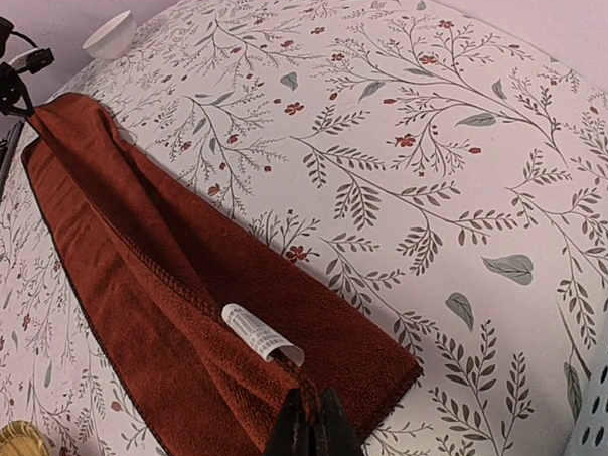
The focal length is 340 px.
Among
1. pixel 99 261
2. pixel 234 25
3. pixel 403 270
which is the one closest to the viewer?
pixel 403 270

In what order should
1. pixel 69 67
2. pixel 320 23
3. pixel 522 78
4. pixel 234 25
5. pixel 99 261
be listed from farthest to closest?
1. pixel 69 67
2. pixel 234 25
3. pixel 320 23
4. pixel 99 261
5. pixel 522 78

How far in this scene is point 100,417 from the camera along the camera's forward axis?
19.6cm

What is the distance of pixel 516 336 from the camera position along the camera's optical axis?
0.151 metres

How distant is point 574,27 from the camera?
0.638 feet

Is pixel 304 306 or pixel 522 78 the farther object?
pixel 522 78

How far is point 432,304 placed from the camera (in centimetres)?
17.5

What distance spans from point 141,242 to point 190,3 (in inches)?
23.90

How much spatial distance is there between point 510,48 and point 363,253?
252 mm

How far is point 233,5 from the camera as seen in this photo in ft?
1.613

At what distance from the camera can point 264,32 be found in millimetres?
393

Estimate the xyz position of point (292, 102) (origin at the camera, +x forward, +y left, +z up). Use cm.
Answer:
(29.5, 1.1, 11.3)

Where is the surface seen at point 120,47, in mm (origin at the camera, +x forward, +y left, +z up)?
(527, 351, 342)

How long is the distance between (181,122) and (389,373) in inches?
12.23

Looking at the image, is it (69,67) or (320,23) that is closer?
(320,23)

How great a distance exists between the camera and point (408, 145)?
0.233m

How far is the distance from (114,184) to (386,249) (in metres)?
0.259

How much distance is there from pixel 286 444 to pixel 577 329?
16.9 cm

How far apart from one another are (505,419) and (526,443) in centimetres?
1.9

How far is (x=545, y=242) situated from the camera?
0.169 m

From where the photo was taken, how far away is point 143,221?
0.831 feet

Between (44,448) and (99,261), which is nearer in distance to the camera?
(44,448)

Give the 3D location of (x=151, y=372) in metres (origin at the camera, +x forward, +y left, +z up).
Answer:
(0.201, 0.102, -0.097)
